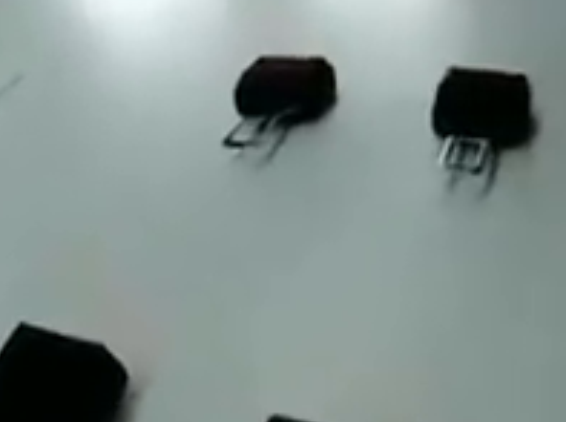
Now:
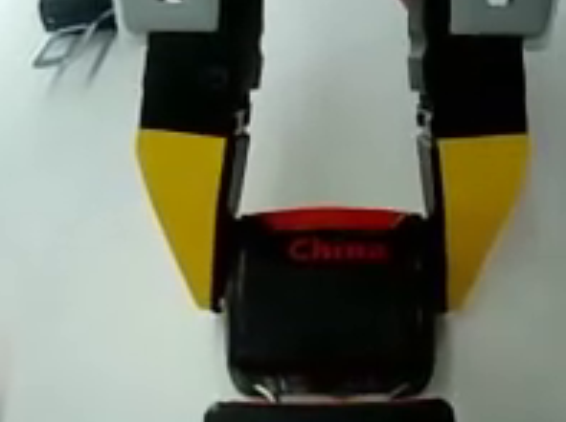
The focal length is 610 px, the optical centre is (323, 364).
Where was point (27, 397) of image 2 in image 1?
[167, 383]
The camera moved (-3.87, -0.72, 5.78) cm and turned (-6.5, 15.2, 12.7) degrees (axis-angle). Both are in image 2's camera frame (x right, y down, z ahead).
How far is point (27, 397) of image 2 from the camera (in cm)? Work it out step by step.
In image 1: (167, 383)
Lens distortion: too large to triangulate
Depth ≈ 15.7 cm
